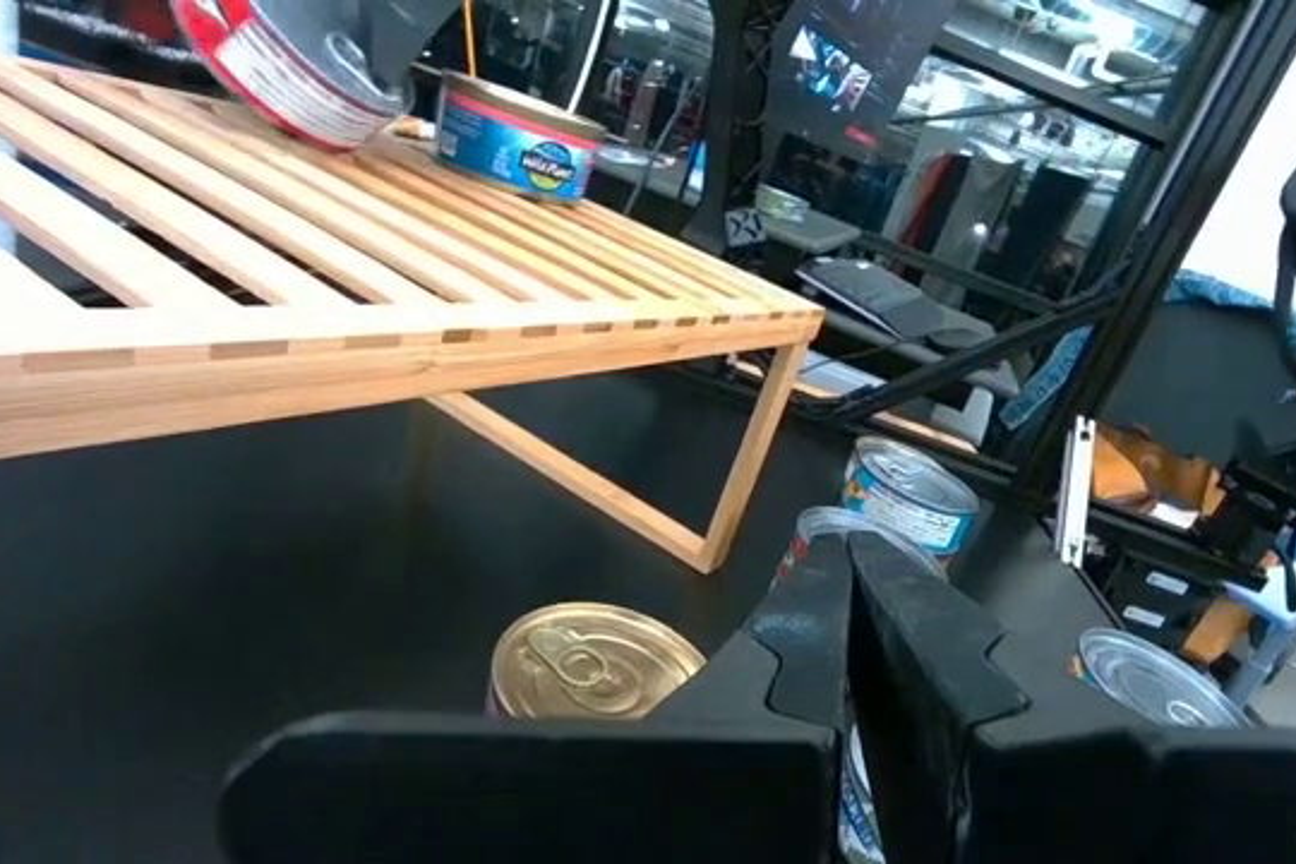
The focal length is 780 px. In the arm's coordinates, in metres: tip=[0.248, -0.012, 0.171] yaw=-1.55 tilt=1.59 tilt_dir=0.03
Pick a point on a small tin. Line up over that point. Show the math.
Small tin: at (906, 493)
Going straight down, the gripper lands: below the picture
Offset right in the picture ≈ 0.124 m
Offset up in the picture ≈ 0.351 m
Picture right, in the arm's axes = (cos(yaw), sin(yaw)) = (cos(-1.55), sin(-1.55)) = (0.021, -1.000)
Picture up, in the arm's axes = (-sin(yaw), cos(yaw)) = (1.000, 0.021)
Move = offset right × picture right + offset up × picture up = 0.124 × (0.021, -1.000) + 0.351 × (1.000, 0.021) = (0.354, -0.117) m
Target = tip + move = (0.248, -0.012) + (0.354, -0.117) = (0.602, -0.129) m
Length of the move = √(0.354² + (-0.117)²) = 0.373 m
Lined up before moving (within 0.02 m)? 0.373 ≥ 0.02, so no
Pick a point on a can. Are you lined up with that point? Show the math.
Can: at (517, 142)
Going straight down, the gripper lands: below the picture
Offset right in the picture ≈ -0.130 m
Offset up in the picture ≈ 0.252 m
Picture right, in the arm's axes = (cos(yaw), sin(yaw)) = (cos(-1.55), sin(-1.55)) = (0.021, -1.000)
Picture up, in the arm's axes = (-sin(yaw), cos(yaw)) = (1.000, 0.021)
Move = offset right × picture right + offset up × picture up = -0.130 × (0.021, -1.000) + 0.252 × (1.000, 0.021) = (0.249, 0.135) m
Target = tip + move = (0.248, -0.012) + (0.249, 0.135) = (0.497, 0.123) m
Length of the move = √(0.249² + 0.135²) = 0.283 m
Lined up (within 0.02 m)? 0.283 ≥ 0.02, so no
